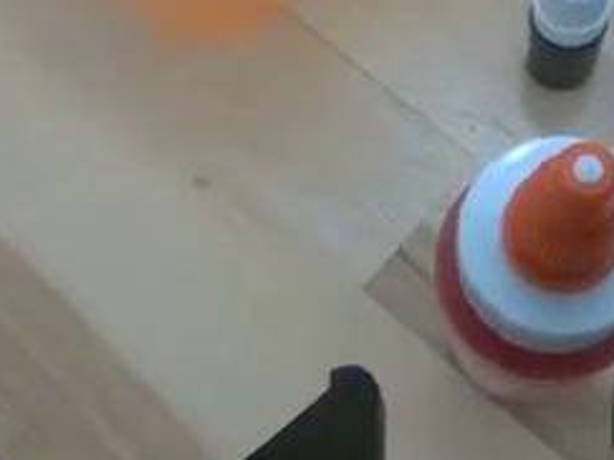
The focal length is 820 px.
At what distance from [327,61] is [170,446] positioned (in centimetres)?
10.5

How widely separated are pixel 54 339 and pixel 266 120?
77 mm

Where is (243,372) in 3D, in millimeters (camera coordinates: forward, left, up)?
(204, 15, -35)

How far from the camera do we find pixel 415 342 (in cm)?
19.7

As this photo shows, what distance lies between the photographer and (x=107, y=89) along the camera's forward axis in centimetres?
23.1

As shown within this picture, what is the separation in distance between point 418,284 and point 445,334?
0.56 inches

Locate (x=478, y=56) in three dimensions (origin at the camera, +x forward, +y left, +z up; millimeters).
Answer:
(212, -45, 45)

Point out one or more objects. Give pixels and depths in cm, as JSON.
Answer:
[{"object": "white cap", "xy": [569, 11], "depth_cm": 17.2}]

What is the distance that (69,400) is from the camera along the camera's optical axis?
0.695 feet

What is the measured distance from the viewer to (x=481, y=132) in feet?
0.678

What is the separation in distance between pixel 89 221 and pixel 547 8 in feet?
0.414

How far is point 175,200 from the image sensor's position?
219 mm

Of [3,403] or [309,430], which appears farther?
[3,403]

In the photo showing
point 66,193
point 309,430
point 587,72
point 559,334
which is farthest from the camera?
point 66,193

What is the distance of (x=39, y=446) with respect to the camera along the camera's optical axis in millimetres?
211

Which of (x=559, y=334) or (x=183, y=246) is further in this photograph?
(x=183, y=246)

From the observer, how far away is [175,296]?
0.212m

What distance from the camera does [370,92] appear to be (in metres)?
0.215
